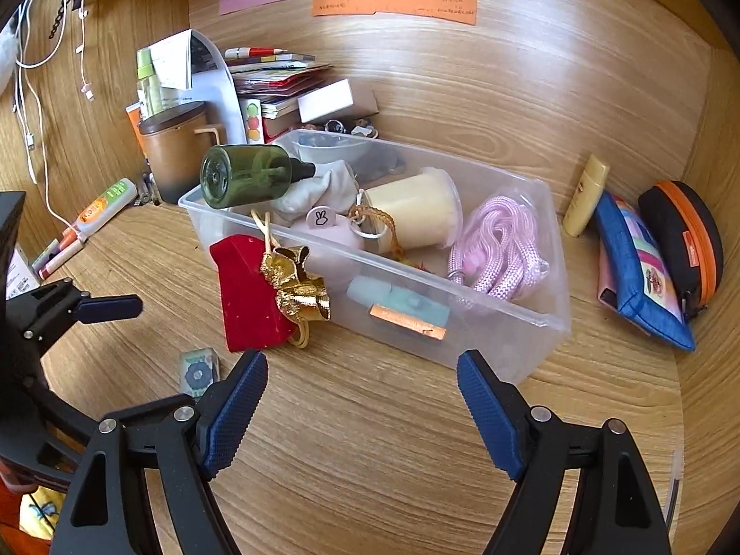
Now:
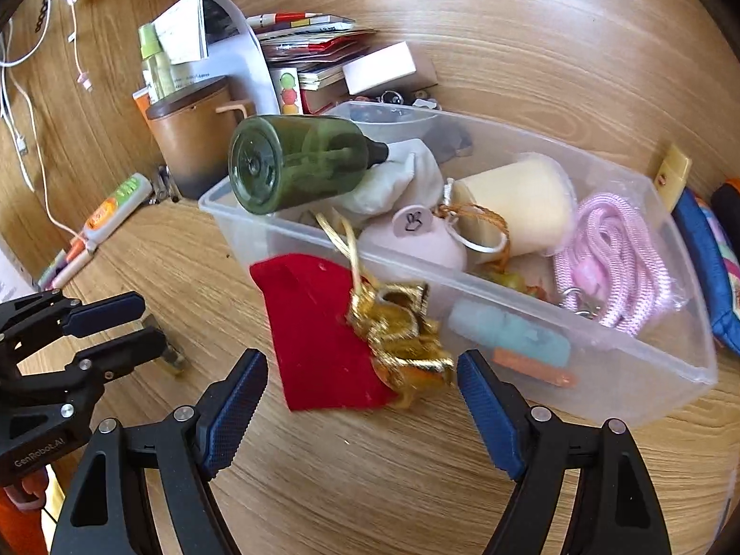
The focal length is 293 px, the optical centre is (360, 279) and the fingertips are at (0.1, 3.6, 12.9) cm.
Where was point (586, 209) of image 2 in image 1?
[484, 211]
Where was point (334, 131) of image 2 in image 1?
[273, 155]
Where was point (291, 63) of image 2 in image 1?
[256, 95]
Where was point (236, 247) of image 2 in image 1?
[202, 235]
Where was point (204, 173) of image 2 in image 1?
[183, 182]
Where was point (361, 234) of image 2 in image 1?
[287, 228]
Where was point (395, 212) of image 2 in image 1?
[309, 211]
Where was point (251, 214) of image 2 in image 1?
[213, 209]
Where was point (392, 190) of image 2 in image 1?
[308, 196]
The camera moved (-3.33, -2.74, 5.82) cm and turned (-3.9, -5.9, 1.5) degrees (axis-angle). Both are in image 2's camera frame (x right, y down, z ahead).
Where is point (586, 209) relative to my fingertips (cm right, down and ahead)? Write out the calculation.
Match in image 1: (484, 211)
Lens distortion: too large to triangulate
Depth by eye ~ 15.8 cm
Right of the camera ~ 16.2 cm
Down from the camera ~ -5.0 cm
Offset = (right, down, depth) - fingertips = (16.2, -5.0, 15.8) - (0.1, 3.6, 12.9) = (16.1, -8.6, 2.9) cm
Would the fingertips close on that exact spot? no
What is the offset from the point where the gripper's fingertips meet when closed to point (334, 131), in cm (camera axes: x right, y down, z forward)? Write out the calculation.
Match in image 1: (273, 155)
Lens distortion: too large to triangulate
Depth by eye ~ 11.3 cm
Right of the camera ~ -1.1 cm
Down from the camera ~ -6.3 cm
Offset = (right, down, depth) - fingertips = (-1.1, -6.3, 11.3) - (0.1, 3.6, 12.9) = (-1.2, -9.9, -1.6) cm
Would the fingertips close on that exact spot? no
